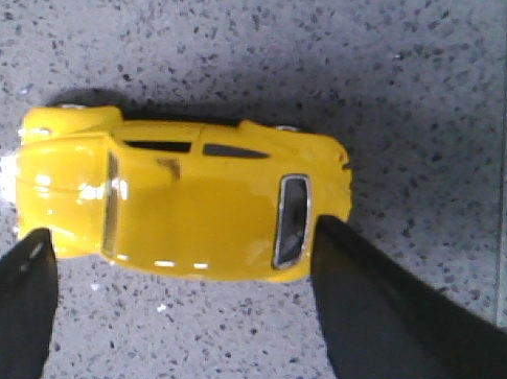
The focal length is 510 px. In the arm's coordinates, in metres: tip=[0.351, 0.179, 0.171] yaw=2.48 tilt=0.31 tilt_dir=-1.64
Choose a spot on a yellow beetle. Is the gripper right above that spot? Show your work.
Yellow beetle: at (169, 197)
Spot straight below the gripper: (205, 233)
Error right in the image ≈ -0.009 m
Error up in the image ≈ 0.010 m
Image right, in the arm's axes = (cos(yaw), sin(yaw)) = (cos(2.48), sin(2.48)) = (-0.789, 0.614)
Image up, in the arm's axes = (-sin(yaw), cos(yaw)) = (-0.614, -0.789)
Move = error right × image right + error up × image up = -0.009 × (-0.789, 0.614) + 0.010 × (-0.614, -0.789) = (0.001, -0.013) m
Goal = tip + move = (0.351, 0.179) + (0.001, -0.013) = (0.352, 0.166) m
Length of the move = √(0.001² + (-0.013)²) = 0.013 m
Lined up (within 0.02 m)? 0.013 < 0.02, so yes
